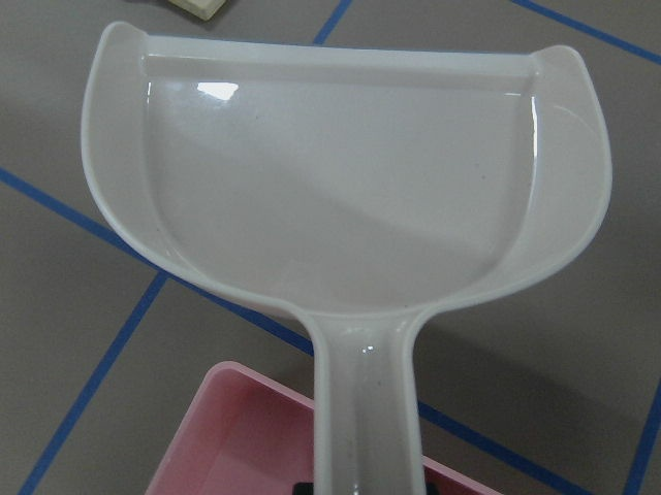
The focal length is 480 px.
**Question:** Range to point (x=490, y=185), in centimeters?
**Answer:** 23.7 cm.

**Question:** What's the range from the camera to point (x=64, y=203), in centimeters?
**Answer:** 42.1 cm.

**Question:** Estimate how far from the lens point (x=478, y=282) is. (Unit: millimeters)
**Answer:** 216 mm.

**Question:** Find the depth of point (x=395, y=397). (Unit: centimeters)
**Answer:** 14.4 cm.

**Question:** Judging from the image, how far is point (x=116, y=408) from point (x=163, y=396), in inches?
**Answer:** 1.5 in.

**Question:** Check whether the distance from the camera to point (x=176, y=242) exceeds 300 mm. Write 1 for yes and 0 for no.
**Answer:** 0

